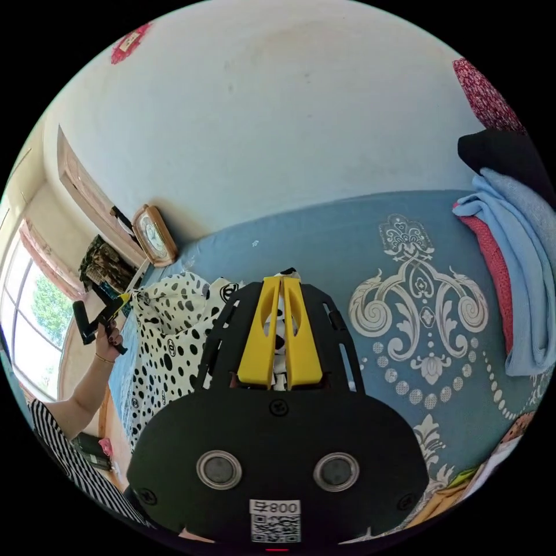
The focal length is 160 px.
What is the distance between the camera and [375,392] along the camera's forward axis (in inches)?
6.63

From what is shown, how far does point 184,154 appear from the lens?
418 mm

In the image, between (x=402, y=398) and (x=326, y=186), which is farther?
(x=326, y=186)

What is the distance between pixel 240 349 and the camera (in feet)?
0.226

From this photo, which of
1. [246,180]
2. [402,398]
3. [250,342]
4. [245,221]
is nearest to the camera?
[250,342]

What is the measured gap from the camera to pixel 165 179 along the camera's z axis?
52.4cm

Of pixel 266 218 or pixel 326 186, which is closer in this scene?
pixel 326 186

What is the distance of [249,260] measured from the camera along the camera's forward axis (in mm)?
464

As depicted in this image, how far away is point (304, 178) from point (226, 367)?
514mm

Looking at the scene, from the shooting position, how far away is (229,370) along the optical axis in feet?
0.197

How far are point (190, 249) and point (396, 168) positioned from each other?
3.075 ft

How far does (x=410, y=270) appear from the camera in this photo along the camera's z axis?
0.235 meters

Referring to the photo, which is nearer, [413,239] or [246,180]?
[413,239]

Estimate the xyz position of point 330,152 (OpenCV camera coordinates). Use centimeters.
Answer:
(13.5, -34.5, 33.9)

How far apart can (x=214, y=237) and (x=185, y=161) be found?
0.353m

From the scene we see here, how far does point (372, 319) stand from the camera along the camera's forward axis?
0.229 metres

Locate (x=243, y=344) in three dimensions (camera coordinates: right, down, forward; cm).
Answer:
(-1.7, 2.9, 7.1)

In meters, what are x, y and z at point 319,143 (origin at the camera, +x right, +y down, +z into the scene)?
(0.106, -0.363, 0.325)

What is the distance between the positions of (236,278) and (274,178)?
334 millimetres

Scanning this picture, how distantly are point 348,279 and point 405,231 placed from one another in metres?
0.177

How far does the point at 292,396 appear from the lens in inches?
1.88

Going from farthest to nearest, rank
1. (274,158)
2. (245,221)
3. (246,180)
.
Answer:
(245,221) → (246,180) → (274,158)

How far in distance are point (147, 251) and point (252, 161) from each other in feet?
3.254
